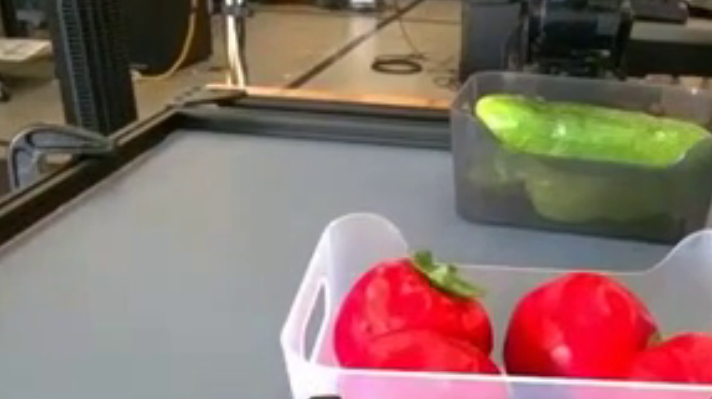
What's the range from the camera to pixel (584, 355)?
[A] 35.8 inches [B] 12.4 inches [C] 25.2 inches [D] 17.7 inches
B
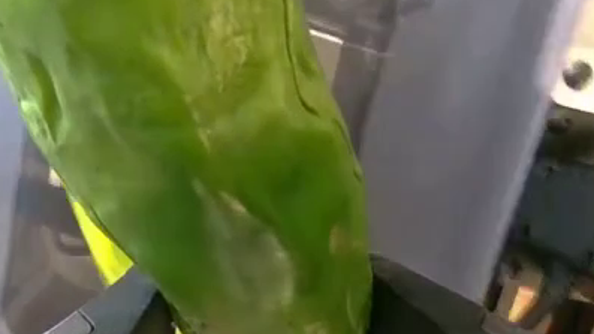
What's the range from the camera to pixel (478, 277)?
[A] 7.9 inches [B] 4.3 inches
A
